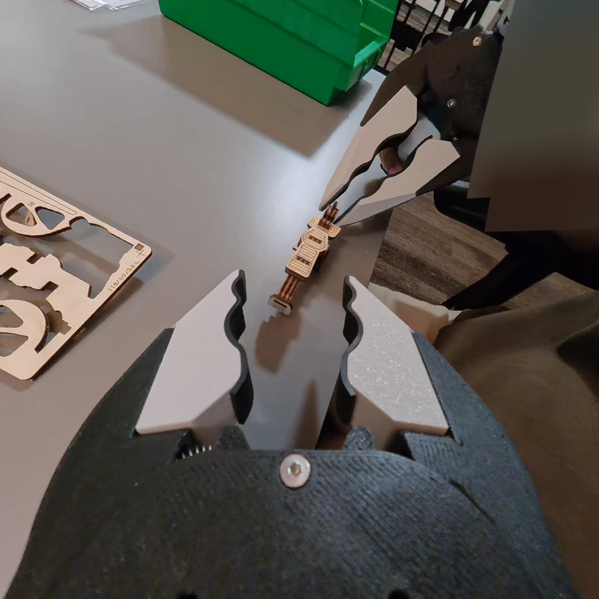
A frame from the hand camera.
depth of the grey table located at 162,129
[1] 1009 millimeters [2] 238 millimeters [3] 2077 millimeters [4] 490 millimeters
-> [2]
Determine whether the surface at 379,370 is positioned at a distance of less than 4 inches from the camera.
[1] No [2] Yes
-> [2]
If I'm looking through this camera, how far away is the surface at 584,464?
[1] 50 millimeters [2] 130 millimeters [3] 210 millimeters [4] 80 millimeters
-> [2]
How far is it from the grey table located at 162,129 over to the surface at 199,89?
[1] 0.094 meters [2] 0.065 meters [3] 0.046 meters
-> [1]
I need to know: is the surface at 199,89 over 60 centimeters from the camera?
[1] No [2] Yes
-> [1]
